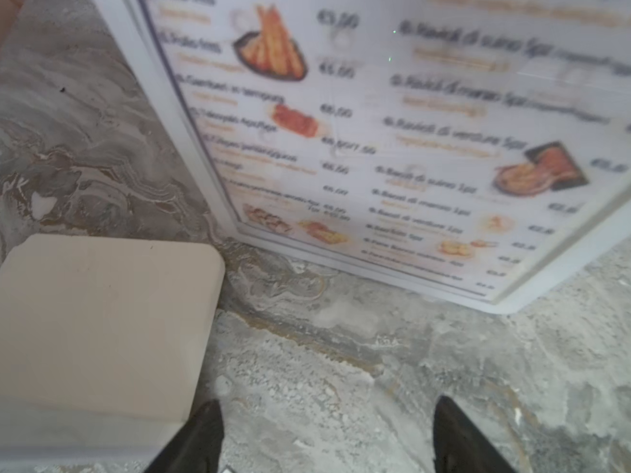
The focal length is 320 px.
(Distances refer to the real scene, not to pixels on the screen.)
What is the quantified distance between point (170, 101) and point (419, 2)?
0.088 metres

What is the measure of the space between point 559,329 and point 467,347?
0.048 metres

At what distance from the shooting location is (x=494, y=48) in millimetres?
68

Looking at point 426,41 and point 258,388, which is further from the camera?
point 258,388

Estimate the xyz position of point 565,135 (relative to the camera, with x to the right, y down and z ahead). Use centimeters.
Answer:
(6.3, -2.4, 7.9)

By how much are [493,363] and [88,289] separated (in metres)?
0.239

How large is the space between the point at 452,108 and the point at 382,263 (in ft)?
0.310

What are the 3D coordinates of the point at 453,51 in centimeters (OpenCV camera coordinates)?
(3.1, -3.9, 7.1)

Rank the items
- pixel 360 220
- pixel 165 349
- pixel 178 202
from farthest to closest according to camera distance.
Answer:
pixel 178 202, pixel 165 349, pixel 360 220

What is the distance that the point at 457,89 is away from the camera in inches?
3.07

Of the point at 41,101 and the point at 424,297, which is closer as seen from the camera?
the point at 424,297

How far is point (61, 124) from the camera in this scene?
0.246 metres

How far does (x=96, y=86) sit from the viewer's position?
0.250 metres

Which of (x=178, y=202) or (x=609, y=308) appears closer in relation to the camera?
(x=609, y=308)

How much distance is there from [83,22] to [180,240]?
0.204 metres

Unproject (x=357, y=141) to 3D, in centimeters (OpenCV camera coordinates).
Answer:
(1.4, -2.8, 10.3)

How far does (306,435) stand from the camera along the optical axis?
0.175 meters

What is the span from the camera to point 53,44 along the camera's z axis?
0.267 meters

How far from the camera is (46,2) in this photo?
0.915ft

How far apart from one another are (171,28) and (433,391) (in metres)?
0.184

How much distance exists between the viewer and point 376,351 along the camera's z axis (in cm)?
17.9

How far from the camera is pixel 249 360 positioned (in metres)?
0.188

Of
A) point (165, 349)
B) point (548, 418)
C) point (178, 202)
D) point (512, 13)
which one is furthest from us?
point (178, 202)
